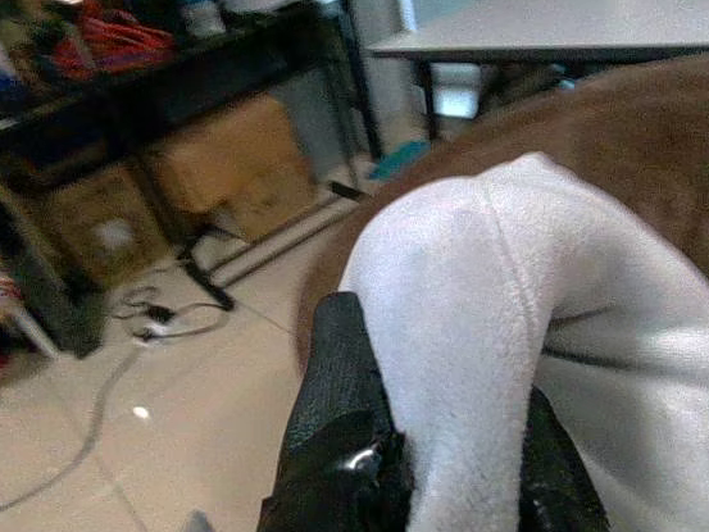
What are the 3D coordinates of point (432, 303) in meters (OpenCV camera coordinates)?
(0.010, 0.005, 0.064)

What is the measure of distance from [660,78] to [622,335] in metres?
0.501

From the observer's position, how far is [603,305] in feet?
0.306

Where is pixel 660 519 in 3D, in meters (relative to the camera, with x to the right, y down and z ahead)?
(0.055, 0.045, 0.090)

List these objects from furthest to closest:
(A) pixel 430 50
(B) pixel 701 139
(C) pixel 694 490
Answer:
1. (A) pixel 430 50
2. (B) pixel 701 139
3. (C) pixel 694 490

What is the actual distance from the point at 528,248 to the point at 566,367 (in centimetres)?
4.5

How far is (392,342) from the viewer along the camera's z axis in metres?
0.065

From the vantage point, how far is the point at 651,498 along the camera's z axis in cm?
9.2

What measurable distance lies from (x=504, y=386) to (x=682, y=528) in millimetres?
60

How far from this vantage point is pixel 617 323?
0.316 ft

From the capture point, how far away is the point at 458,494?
0.055m

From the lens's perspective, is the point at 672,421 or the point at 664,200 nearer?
the point at 672,421

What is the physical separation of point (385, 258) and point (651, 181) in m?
0.481

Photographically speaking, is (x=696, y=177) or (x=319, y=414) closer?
(x=319, y=414)

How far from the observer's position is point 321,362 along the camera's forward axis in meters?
0.068

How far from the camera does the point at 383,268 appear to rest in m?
0.072

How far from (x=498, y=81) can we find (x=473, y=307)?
3.067 feet

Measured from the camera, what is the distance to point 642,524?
0.298 feet

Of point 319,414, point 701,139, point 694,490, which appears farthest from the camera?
point 701,139

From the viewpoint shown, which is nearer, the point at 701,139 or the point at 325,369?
the point at 325,369

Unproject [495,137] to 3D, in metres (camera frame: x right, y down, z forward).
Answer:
(0.150, -0.136, 0.547)

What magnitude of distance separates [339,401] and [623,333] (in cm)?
6.4

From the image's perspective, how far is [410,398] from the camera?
0.060m
